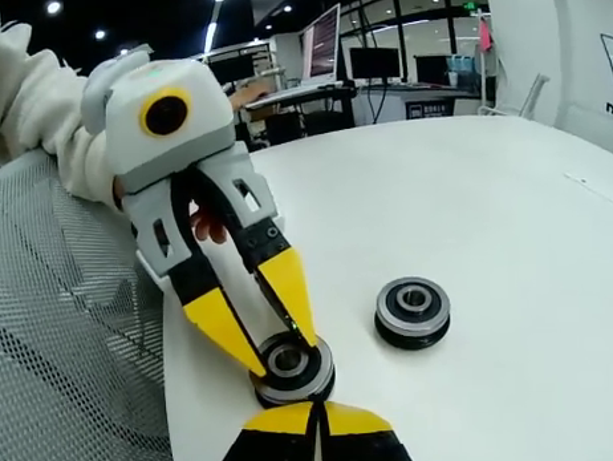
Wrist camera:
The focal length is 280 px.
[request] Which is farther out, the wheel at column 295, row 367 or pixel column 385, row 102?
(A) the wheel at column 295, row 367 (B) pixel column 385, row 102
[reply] (B) pixel column 385, row 102
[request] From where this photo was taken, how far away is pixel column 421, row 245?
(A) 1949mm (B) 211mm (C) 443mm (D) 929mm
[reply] (B) 211mm
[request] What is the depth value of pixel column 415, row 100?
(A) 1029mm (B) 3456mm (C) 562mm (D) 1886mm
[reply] (D) 1886mm
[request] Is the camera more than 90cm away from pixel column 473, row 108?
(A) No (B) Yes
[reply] (B) Yes
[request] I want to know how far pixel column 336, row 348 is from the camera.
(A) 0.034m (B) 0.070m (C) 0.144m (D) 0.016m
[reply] (C) 0.144m
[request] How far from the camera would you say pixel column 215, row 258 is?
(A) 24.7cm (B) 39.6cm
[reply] (A) 24.7cm
